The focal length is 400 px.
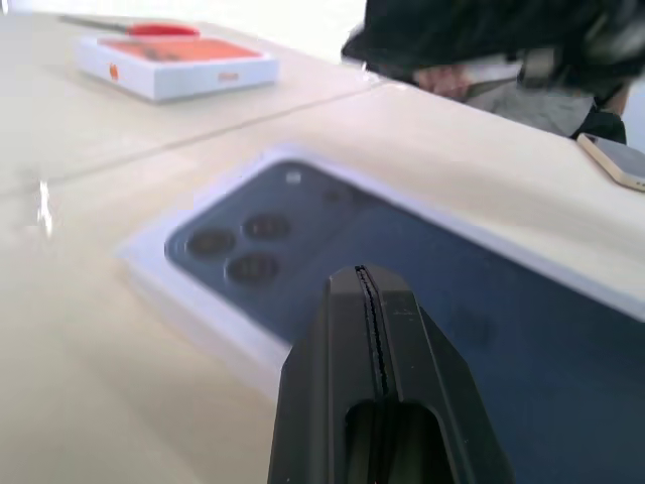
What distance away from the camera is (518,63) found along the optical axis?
154 millimetres

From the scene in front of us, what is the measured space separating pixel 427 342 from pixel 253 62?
445 millimetres

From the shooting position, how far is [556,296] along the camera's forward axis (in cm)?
13.7

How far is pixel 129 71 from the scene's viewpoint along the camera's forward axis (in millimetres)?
325

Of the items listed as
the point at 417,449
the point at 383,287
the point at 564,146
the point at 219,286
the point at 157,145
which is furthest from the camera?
the point at 564,146

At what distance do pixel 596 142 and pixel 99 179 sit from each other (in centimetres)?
54.6

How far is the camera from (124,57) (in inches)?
12.71

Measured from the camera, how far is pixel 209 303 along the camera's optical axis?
0.120m

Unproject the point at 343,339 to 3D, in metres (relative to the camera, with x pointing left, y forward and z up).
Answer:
(-0.003, 0.065, -0.016)

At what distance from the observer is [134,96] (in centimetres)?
34.5

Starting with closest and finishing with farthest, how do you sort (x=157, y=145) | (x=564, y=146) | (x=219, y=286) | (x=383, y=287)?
(x=383, y=287)
(x=219, y=286)
(x=157, y=145)
(x=564, y=146)

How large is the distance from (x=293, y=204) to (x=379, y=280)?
8.2 centimetres

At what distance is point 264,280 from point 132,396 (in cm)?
5.4

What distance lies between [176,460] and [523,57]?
182mm

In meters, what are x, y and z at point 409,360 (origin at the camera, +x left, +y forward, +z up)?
(-0.014, 0.063, -0.018)

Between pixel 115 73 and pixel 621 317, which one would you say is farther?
pixel 115 73

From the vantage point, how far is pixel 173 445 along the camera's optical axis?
112 millimetres

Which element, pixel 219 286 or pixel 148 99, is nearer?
pixel 219 286

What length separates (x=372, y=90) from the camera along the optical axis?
1.918 feet

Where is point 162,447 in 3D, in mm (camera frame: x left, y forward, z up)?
(46, 111, -57)

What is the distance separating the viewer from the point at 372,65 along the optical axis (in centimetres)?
17.2

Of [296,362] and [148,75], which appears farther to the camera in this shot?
[148,75]
